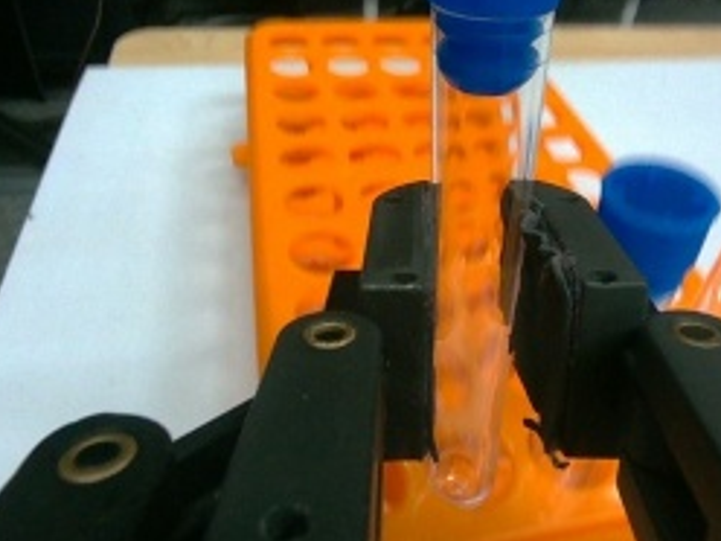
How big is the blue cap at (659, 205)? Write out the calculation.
True size ≈ 1.5 cm
Edge pixels: (631, 163), (694, 257)
Size in pixels = √((694 − 631)² + (257 − 163)²) = 113 px
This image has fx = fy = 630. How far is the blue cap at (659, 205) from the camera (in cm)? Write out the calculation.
Distance = focal length × true size ÷ size in pixels = 630 × 1.5 ÷ 113 = 8.4 cm
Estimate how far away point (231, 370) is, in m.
0.201
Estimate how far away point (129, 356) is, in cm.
20.1
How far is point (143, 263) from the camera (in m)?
0.233
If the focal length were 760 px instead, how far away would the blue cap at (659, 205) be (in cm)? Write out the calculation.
Distance = focal length × true size ÷ size in pixels = 760 × 1.5 ÷ 113 = 10.1 cm
